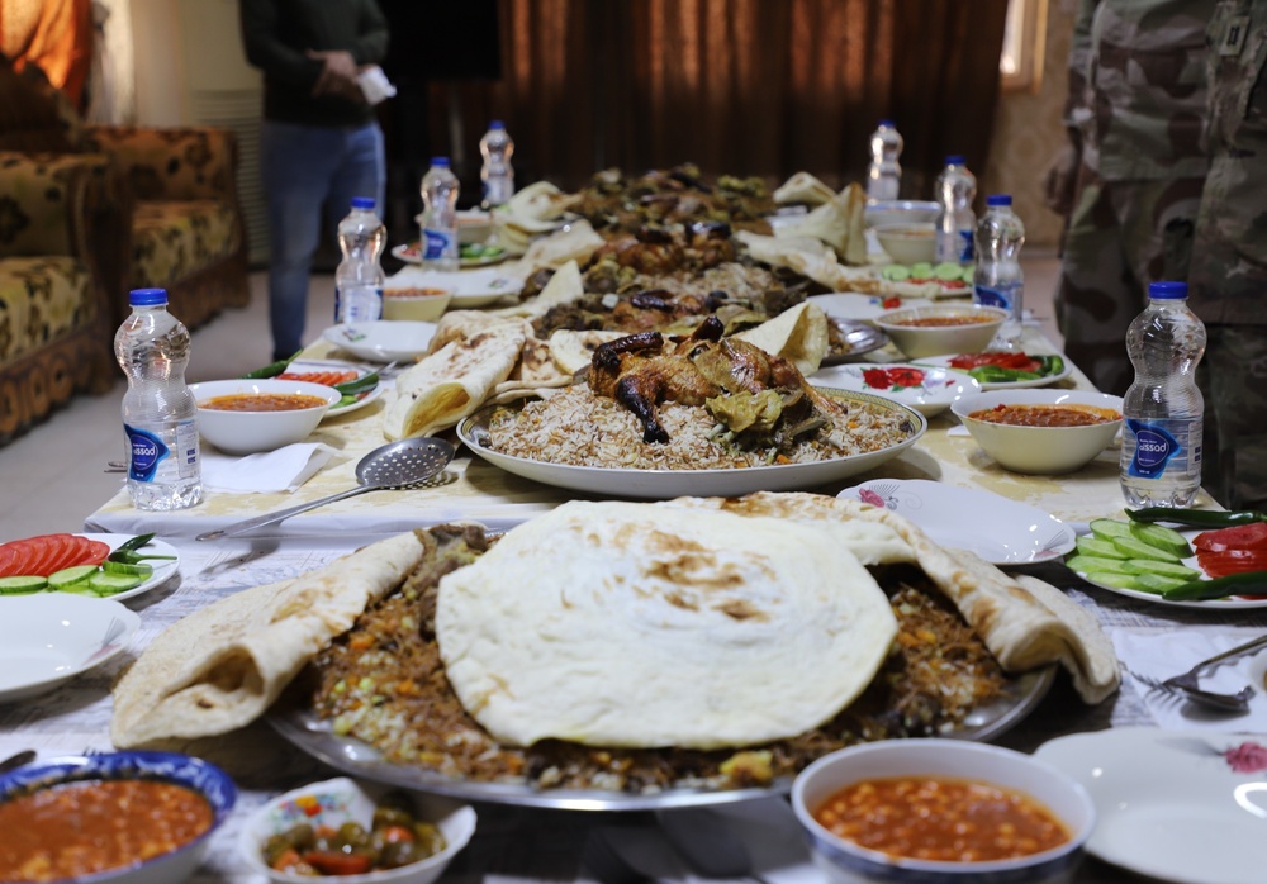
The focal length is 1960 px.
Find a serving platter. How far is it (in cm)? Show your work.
Location: (594, 799)
Edge pixels: (284, 736), (1031, 711)
Apparent span = √((1031 - 284)² + (736 - 711)²) = 747 px
Actual span ≈ 44.3 cm
Distance = focal length · actual span / apparent span = 1960 · 44.3 / 747 = 116.2 cm
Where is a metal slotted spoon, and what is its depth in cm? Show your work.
Location: (369, 479)
Edge pixels: (199, 540), (452, 446)
Apparent span = √((452 - 199)² + (540 - 446)²) = 270 px
Actual span ≈ 24.0 cm
Distance = focal length · actual span / apparent span = 1960 · 24.0 / 270 = 174.2 cm
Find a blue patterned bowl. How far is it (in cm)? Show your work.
Location: (949, 768)
Edge pixels: (792, 803), (1094, 818)
Apparent span = √((1094 - 792)² + (818 - 803)²) = 302 px
Actual span ≈ 16.5 cm
Distance = focal length · actual span / apparent span = 1960 · 16.5 / 302 = 107.1 cm
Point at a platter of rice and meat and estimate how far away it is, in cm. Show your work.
Location: (621, 652)
Edge pixels: (119, 683), (1100, 630)
Apparent span = √((1100 - 119)² + (683 - 630)²) = 982 px
Actual span ≈ 60.7 cm
Distance = focal length · actual span / apparent span = 1960 · 60.7 / 982 = 121.2 cm
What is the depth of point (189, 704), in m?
1.213
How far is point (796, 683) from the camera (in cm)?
116.4
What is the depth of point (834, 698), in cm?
115.5
